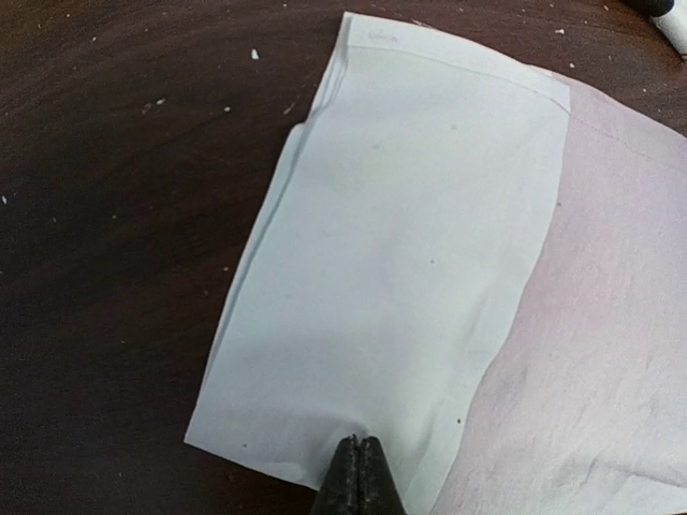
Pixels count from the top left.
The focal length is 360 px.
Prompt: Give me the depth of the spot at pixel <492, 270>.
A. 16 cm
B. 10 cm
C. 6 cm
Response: B

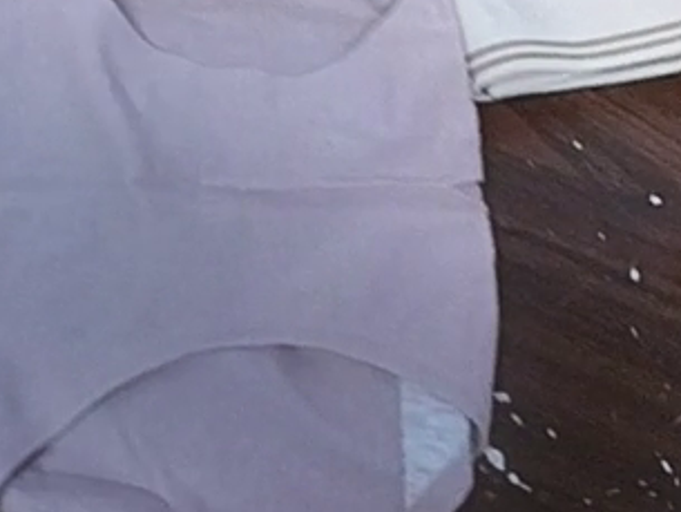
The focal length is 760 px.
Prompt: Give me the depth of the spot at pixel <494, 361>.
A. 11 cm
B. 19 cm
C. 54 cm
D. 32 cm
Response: B

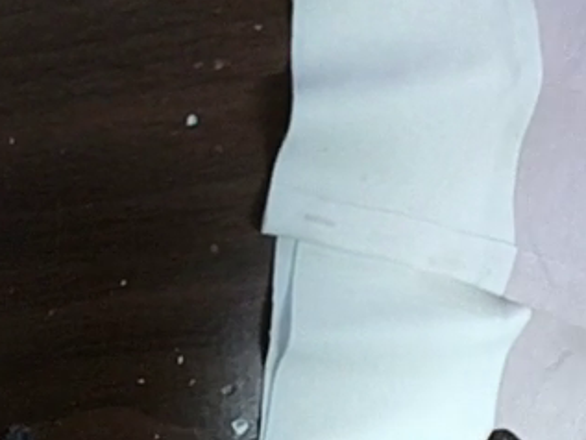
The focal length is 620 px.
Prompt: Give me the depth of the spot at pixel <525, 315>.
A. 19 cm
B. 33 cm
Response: A

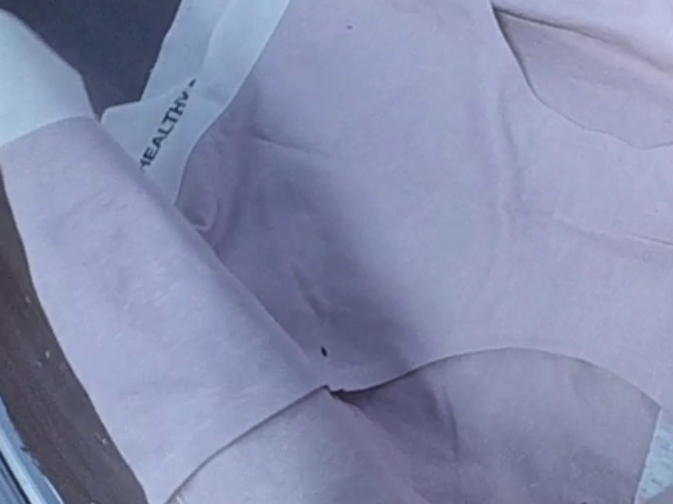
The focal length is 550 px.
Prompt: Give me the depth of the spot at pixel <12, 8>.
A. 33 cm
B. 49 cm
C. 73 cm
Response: A

